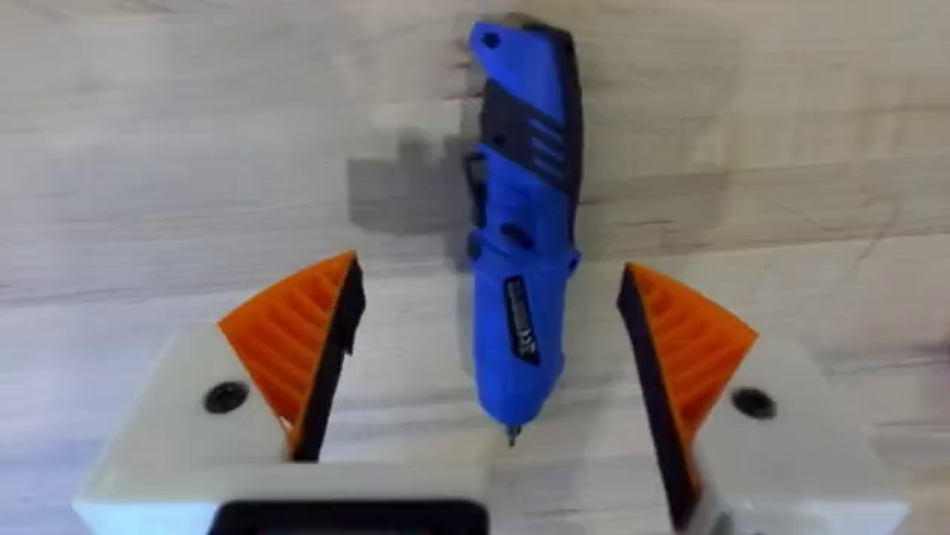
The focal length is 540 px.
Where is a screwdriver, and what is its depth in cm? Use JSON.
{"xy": [518, 254], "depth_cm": 25.6}
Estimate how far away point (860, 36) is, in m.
0.27
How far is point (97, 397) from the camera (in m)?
0.32
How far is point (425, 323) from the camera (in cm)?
31.1
